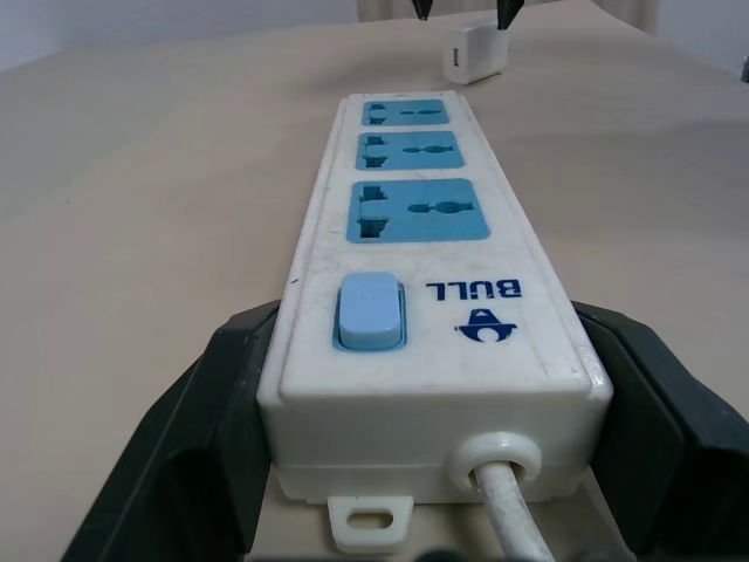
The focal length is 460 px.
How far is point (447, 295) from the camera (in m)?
0.087
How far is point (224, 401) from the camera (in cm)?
6.4
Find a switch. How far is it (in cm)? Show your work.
Pixel: (370, 319)
Edge pixels: (338, 313), (400, 310)
Size in pixels = √((400 − 338)² + (313 − 310)²) = 62 px
True size ≈ 1.1 cm
Distance = focal length × true size ÷ size in pixels = 460 × 1.1 ÷ 62 = 8.2 cm
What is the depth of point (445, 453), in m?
0.076
